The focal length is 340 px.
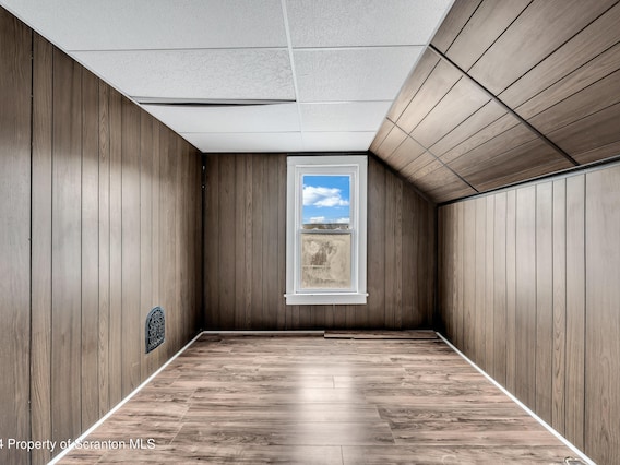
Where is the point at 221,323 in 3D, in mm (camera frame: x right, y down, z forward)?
(-1025, 1053, 3916)

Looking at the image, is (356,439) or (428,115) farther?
(428,115)

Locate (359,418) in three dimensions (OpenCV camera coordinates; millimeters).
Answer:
(314, 1174, 2129)

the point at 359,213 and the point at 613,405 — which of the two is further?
the point at 359,213

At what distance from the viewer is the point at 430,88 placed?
78.9 inches

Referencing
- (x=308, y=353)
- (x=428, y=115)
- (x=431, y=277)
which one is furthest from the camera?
(x=431, y=277)

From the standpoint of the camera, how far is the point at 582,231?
179cm

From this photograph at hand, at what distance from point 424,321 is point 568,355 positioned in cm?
207

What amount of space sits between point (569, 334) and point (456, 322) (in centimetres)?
154

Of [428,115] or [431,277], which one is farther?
[431,277]

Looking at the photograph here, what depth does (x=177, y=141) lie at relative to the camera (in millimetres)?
3222

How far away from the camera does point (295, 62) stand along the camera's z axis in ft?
6.13

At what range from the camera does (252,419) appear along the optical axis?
212 cm

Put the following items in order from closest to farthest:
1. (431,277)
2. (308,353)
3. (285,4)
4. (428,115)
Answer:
1. (285,4)
2. (428,115)
3. (308,353)
4. (431,277)

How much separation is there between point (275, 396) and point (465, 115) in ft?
7.36

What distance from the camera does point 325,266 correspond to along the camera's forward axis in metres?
4.00

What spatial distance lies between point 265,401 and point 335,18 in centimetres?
232

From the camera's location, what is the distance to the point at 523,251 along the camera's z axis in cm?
232

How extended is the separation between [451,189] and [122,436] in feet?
10.5

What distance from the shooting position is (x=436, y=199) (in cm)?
378

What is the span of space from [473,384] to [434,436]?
0.82m

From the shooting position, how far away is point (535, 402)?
215 cm

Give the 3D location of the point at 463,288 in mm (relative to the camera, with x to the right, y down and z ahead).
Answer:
(1484, 544, 3257)
